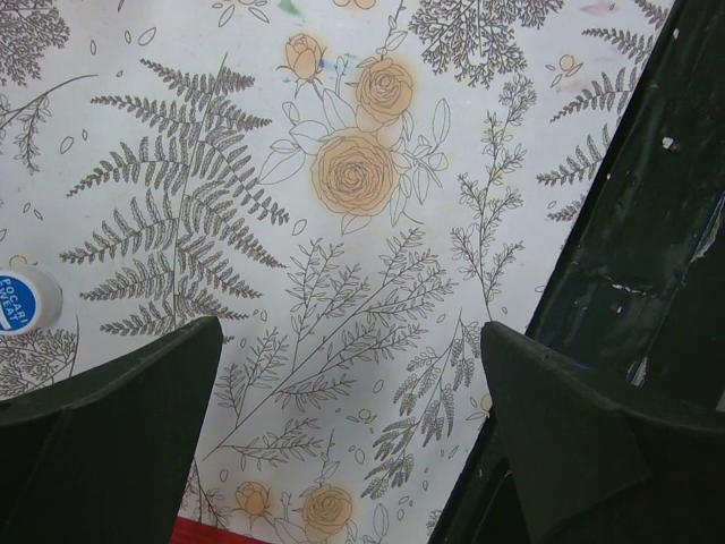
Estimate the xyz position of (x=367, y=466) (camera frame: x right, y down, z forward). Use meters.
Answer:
(0.007, 0.100, 0.234)

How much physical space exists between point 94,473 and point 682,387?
0.941 feet

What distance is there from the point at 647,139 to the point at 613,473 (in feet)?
0.702

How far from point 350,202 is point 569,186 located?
0.363ft

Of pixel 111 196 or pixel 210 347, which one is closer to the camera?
pixel 210 347

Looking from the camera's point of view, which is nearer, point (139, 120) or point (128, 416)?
point (128, 416)

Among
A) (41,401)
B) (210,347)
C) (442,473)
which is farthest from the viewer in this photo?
(442,473)

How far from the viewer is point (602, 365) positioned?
0.794 feet

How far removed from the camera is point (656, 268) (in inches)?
9.29

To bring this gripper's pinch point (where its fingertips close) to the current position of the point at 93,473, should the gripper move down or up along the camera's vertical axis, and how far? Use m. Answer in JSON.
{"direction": "down", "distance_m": 0.018}

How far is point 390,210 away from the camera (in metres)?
0.215

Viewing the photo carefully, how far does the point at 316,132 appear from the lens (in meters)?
0.206

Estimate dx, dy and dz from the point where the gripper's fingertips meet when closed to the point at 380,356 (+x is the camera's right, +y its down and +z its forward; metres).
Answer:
(0.015, 0.023, 0.076)

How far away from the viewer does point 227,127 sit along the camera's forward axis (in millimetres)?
201

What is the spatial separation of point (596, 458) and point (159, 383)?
3.71 inches

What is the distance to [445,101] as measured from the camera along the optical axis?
0.687ft

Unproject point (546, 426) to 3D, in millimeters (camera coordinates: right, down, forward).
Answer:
(44, 34, 99)

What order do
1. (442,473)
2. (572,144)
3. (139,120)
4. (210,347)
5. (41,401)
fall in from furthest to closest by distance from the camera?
(442,473) > (572,144) > (139,120) > (210,347) > (41,401)

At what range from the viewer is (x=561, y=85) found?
21.4cm

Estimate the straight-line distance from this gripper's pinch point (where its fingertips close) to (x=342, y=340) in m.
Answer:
0.074

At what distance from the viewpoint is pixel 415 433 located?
23.4cm

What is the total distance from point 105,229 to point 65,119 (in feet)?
0.165

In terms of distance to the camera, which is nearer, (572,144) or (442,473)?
(572,144)

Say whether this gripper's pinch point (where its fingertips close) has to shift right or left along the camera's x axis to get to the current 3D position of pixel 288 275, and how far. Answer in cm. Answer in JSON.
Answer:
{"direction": "left", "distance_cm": 3.0}

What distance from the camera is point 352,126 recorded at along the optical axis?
20.7 centimetres

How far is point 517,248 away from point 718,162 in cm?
11.8

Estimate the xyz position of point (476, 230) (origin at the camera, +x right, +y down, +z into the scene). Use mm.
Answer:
(61, -23, 221)
